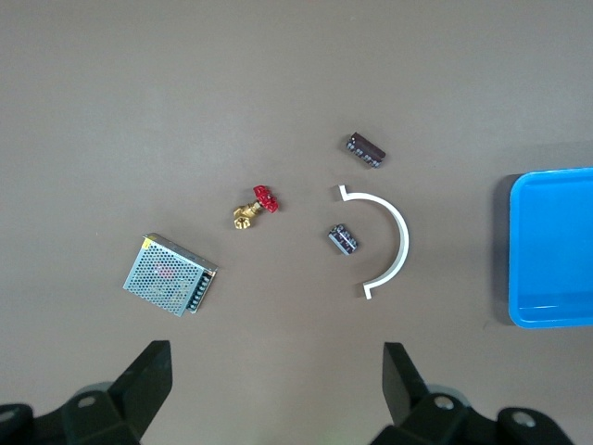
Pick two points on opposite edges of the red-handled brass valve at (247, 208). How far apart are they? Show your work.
Physical size ≈ 7.3 cm
Edges: (234, 217), (271, 195)
Size in the image = √((271 − 234)² + (217 − 195)²) = 43 px
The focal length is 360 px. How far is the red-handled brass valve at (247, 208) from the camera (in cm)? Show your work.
Depth = focal length × physical size / size in the image = 360 × 7.3 / 43 = 61.1 cm
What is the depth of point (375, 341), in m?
0.65
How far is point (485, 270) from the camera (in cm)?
62.1
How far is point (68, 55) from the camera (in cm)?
58.4
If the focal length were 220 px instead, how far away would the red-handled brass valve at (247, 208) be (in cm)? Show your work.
Depth = focal length × physical size / size in the image = 220 × 7.3 / 43 = 37.3 cm
